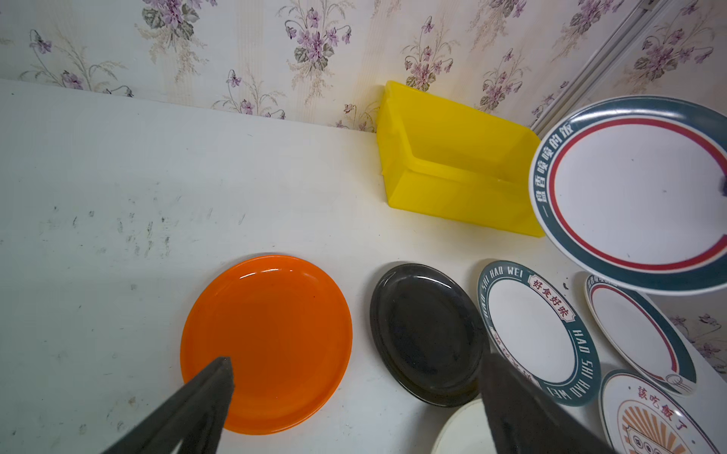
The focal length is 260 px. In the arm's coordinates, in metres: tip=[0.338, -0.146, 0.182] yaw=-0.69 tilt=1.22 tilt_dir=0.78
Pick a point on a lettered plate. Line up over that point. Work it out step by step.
Lettered plate: at (629, 166)
Spot straight below the gripper: (300, 429)
Error right in the picture ≈ 0.274 m
Error up in the picture ≈ 0.181 m
Picture right, in the arm's axes = (cos(yaw), sin(yaw)) = (cos(-0.69), sin(-0.69)) = (0.771, -0.637)
Picture up, in the arm's axes = (-sin(yaw), cos(yaw)) = (0.637, 0.771)
Move = error right × picture right + error up × picture up = 0.274 × (0.771, -0.637) + 0.181 × (0.637, 0.771) = (0.327, -0.035) m
Goal = tip + move = (0.338, -0.146) + (0.327, -0.035) = (0.665, -0.181) m
Distance to move = √(0.327² + (-0.035)²) = 0.329 m
Lined up already (within 0.02 m)? 0.329 ≥ 0.02, so no
